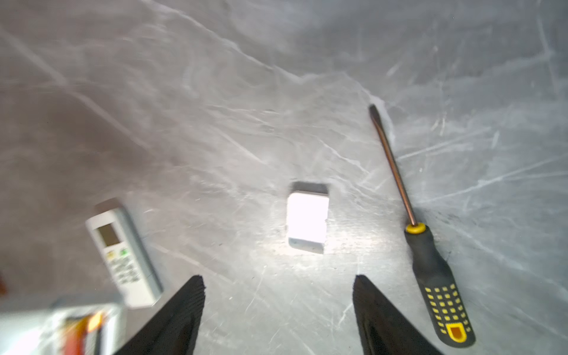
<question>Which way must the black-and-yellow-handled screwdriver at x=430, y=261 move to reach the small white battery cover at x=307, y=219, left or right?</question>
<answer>left</answer>
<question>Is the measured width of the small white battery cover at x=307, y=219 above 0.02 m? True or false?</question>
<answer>true</answer>
